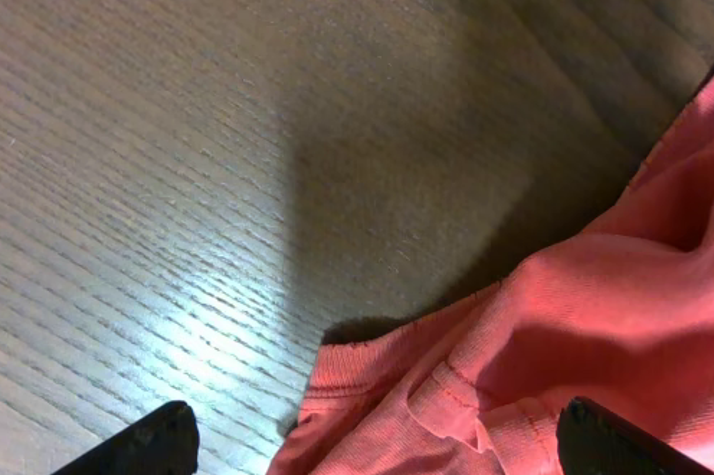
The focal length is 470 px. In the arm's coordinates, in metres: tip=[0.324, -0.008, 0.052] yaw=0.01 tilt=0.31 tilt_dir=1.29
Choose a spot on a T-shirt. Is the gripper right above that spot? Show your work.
T-shirt: at (661, 317)
Going straight down, the gripper lands at: (359, 329)
Gap right in the picture ≈ 0.091 m
Gap up in the picture ≈ 0.010 m
Picture right, in the arm's axes = (cos(yaw), sin(yaw)) = (cos(0.01), sin(0.01)) = (1.000, 0.010)
Picture up, in the arm's axes = (-sin(yaw), cos(yaw)) = (-0.010, 1.000)
Move = gap right · picture right + gap up · picture up = 0.091 · (1.000, 0.010) + 0.010 · (-0.010, 1.000) = (0.091, 0.011) m
Target = tip + move = (0.324, -0.008) + (0.091, 0.011) = (0.415, 0.003) m
Length of the move = √(0.091² + 0.011²) = 0.092 m
Lined up (within 0.02 m)? 0.092 ≥ 0.02, so no
